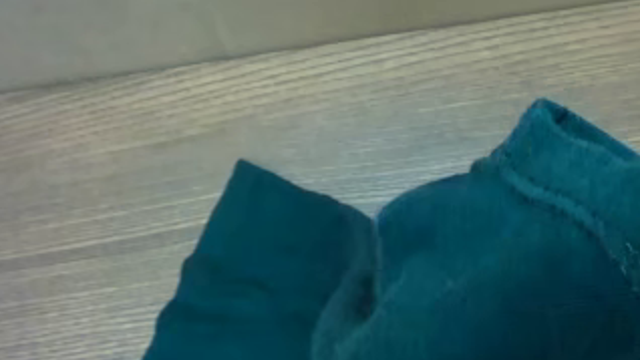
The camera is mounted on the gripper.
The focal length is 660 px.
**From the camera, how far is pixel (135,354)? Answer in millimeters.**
It's about 520 millimeters away.

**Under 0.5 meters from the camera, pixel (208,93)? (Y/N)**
N

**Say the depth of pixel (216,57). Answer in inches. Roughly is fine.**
Close to 24 inches.

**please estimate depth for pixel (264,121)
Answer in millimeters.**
Approximately 582 millimeters.

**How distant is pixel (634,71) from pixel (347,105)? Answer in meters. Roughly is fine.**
Just about 0.25 meters.

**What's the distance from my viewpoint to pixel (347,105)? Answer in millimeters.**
It's roughly 573 millimeters from the lens.

